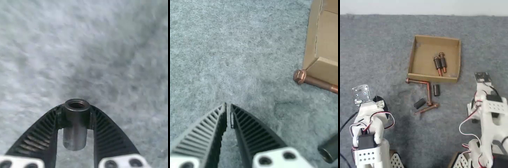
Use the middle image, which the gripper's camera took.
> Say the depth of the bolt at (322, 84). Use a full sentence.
The distance between the lens and the bolt at (322, 84) is 20.7 cm.
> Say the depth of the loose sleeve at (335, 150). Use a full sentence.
The distance between the lens and the loose sleeve at (335, 150) is 16.4 cm.
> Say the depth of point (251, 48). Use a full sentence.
The distance between the lens and point (251, 48) is 21.8 cm.
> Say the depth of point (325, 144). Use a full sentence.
The distance between the lens and point (325, 144) is 17.0 cm.
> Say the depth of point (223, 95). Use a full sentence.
The distance between the lens and point (223, 95) is 18.1 cm.
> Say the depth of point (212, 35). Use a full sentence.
The distance between the lens and point (212, 35) is 21.2 cm.
